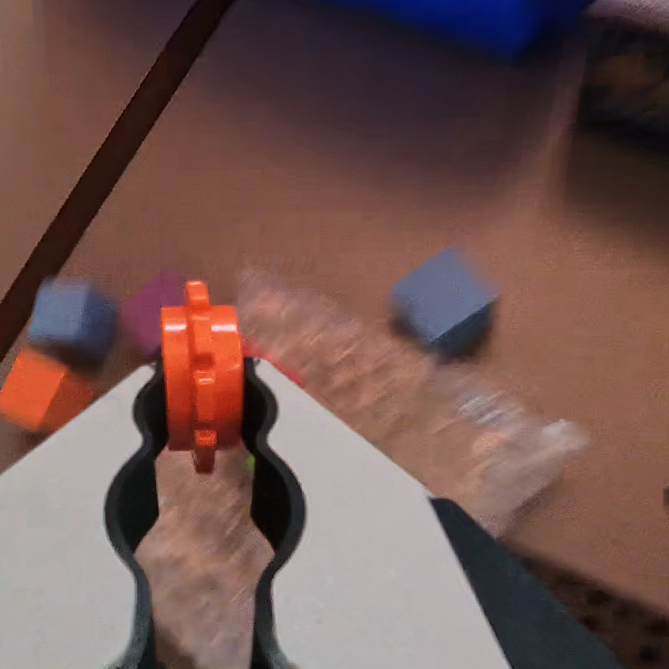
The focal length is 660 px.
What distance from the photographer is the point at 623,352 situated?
0.795 ft

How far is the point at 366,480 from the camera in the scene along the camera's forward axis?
9.8 cm

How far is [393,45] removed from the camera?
0.304m

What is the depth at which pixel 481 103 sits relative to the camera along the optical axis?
28.6 centimetres

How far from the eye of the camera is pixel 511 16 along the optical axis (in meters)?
0.268

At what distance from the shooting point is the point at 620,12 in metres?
0.222

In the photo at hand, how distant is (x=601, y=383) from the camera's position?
0.240m
